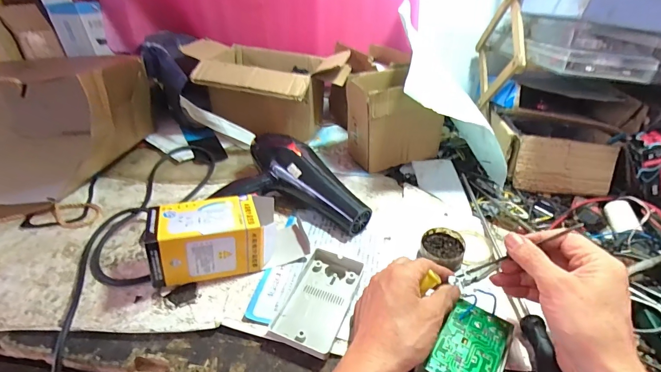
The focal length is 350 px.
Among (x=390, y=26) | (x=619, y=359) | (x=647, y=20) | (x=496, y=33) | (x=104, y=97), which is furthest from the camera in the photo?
(x=390, y=26)

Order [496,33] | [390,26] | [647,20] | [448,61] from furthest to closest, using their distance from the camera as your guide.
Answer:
1. [448,61]
2. [390,26]
3. [496,33]
4. [647,20]

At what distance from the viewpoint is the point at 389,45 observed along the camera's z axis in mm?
807

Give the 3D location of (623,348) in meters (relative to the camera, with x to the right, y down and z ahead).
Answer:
(0.216, 0.119, 0.258)

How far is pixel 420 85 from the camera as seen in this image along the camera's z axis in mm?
504

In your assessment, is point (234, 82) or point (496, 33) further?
point (496, 33)

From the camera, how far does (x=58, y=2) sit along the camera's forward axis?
2.248 feet

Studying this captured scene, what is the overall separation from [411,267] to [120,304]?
1.018 ft

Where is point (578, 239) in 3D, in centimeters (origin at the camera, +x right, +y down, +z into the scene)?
(22.7, 4.9, 32.0)

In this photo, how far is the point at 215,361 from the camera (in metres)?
0.329

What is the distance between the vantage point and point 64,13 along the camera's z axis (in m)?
0.687

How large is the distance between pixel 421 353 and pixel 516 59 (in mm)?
483

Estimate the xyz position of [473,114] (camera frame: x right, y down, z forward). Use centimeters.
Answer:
(21.1, -10.5, 51.5)

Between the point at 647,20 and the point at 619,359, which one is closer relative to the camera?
the point at 619,359

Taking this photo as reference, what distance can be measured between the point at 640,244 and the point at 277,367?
0.500 metres

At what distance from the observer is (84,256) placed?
0.431 m

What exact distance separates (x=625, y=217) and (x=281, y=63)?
2.154 feet

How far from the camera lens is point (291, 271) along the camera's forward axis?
42.4cm

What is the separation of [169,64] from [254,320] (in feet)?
1.757

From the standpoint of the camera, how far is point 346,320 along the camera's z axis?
0.370 meters

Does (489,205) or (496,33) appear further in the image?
(496,33)

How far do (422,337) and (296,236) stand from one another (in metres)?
0.222

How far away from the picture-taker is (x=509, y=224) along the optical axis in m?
0.505
